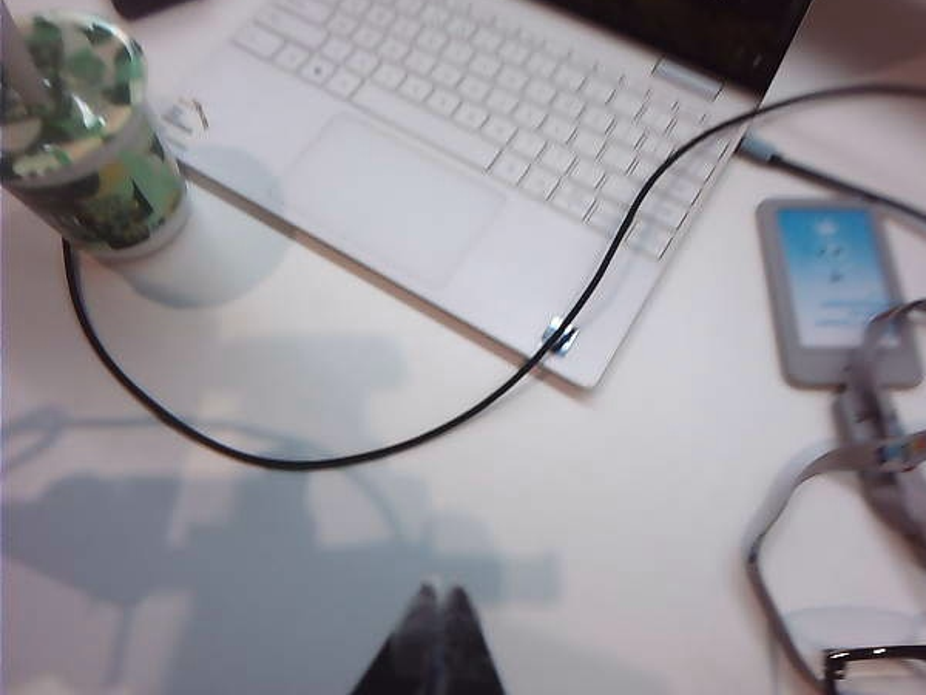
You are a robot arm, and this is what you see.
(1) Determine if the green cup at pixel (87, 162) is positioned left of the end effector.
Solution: Yes
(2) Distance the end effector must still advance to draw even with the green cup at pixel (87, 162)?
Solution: 0.217 meters more.
